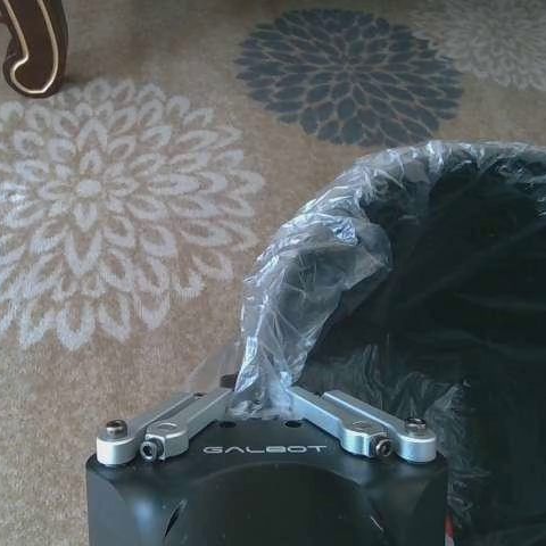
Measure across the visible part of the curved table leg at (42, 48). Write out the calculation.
True size ≈ 8.2 cm
Edge pixels: (8, 48), (66, 48)
Size in pixels = 66 − 8 = 58 px
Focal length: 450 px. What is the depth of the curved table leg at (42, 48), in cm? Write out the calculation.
Distance from the camera = focal length × true size ÷ size in pixels = 450 × 8.2 ÷ 58 = 63.6 cm
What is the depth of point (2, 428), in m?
0.420
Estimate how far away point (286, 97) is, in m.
0.696
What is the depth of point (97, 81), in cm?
69.0
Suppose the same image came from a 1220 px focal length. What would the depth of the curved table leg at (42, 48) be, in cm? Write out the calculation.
Distance from the camera = focal length × true size ÷ size in pixels = 1220 × 8.2 ÷ 58 = 172.5 cm
